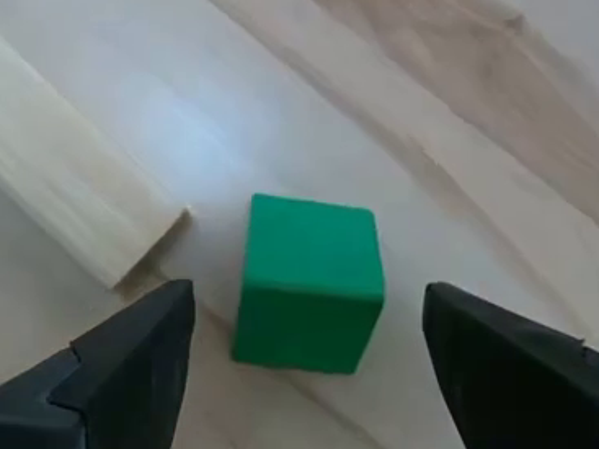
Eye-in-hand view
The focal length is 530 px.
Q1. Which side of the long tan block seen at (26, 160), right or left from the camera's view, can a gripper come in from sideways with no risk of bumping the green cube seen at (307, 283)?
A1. left

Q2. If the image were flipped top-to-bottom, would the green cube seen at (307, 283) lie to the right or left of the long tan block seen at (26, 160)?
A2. right

